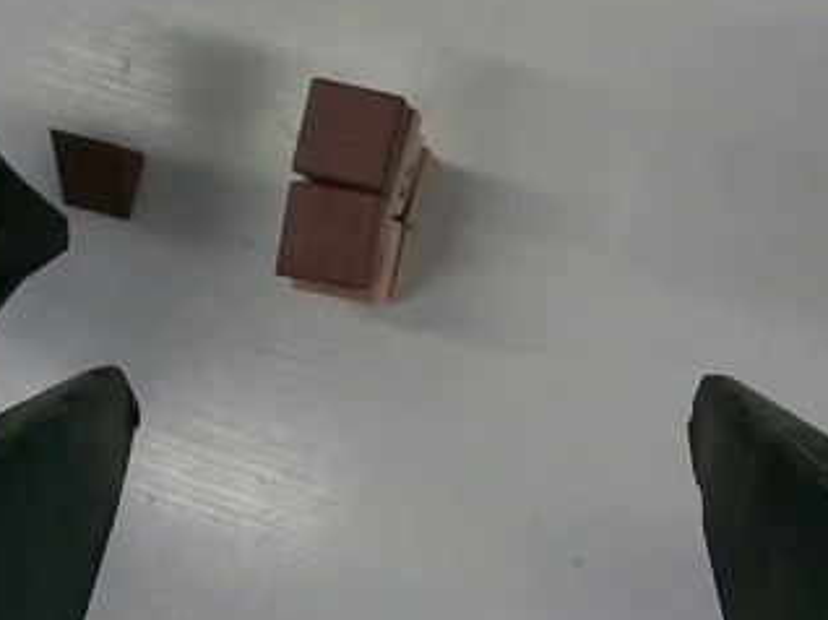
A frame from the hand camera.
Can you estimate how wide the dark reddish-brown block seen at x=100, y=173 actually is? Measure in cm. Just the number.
3.4

